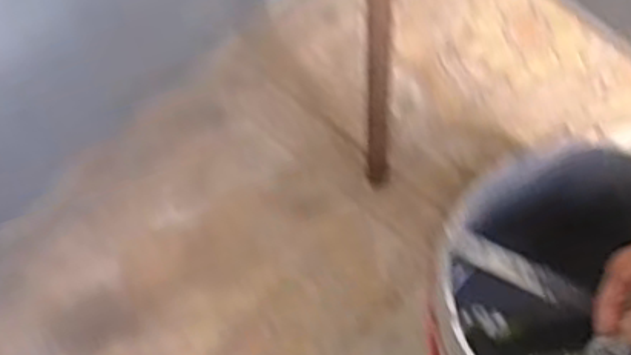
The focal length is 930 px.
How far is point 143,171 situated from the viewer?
88.8 cm

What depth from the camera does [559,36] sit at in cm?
90.0

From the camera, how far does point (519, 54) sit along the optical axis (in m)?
0.901

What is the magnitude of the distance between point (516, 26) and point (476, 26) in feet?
0.131

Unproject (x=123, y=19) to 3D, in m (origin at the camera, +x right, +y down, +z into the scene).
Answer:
(-0.151, -0.127, 0.774)

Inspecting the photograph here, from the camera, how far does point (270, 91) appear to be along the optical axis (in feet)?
2.974

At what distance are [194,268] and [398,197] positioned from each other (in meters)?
0.193

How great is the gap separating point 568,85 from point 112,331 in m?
0.474

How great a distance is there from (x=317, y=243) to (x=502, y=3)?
307 mm

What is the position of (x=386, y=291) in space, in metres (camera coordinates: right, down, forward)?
(0.063, 0.100, 0.826)

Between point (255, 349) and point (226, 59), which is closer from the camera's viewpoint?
point (255, 349)

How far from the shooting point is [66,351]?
2.744 ft

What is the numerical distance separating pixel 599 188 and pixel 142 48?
44.0 centimetres

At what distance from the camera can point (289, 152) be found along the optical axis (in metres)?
0.886

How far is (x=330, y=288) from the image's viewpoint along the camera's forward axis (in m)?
0.833

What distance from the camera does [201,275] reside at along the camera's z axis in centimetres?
85.0

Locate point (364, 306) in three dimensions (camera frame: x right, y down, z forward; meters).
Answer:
(0.044, 0.113, 0.824)

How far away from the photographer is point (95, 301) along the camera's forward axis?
85.0 centimetres

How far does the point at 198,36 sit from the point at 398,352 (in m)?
0.367

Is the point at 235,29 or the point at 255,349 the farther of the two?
the point at 235,29
